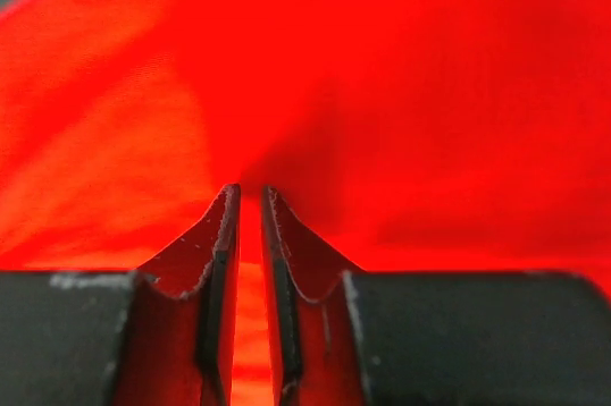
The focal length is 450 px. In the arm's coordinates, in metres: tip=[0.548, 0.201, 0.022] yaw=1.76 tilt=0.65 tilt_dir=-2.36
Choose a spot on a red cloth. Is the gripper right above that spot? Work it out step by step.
Red cloth: at (377, 40)
Going straight down, the gripper lands at: (262, 182)
Gap right in the picture ≈ 0.034 m
Gap up in the picture ≈ 0.050 m
Picture right, in the arm's axes = (cos(yaw), sin(yaw)) = (cos(1.76), sin(1.76)) = (-0.188, 0.982)
Picture up, in the arm's axes = (-sin(yaw), cos(yaw)) = (-0.982, -0.188)
Move = gap right · picture right + gap up · picture up = 0.034 · (-0.188, 0.982) + 0.050 · (-0.982, -0.188) = (-0.055, 0.024) m
Target = tip + move = (0.548, 0.201) + (-0.055, 0.024) = (0.493, 0.225) m
Length of the move = √((-0.055)² + 0.024²) = 0.060 m
Lined up (within 0.02 m)? 0.060 ≥ 0.02, so no
